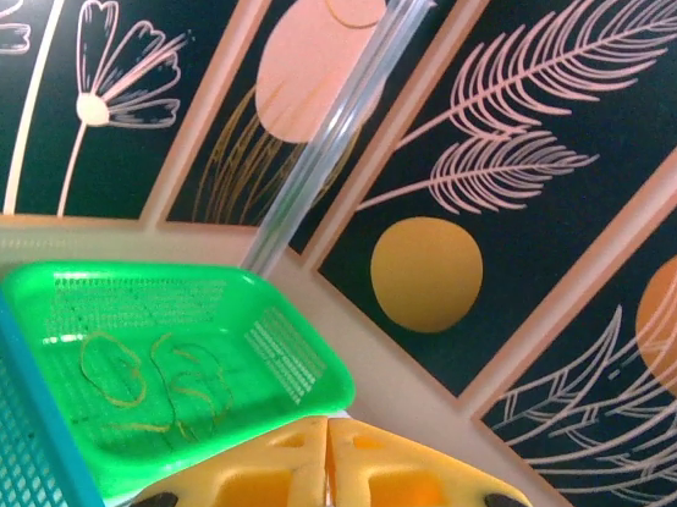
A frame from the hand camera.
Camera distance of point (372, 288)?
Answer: 78.9 cm
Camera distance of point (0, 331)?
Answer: 37.8 cm
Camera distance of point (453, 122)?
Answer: 71.7 cm
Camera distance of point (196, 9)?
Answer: 50.7 cm
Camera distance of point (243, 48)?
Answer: 58.5 cm
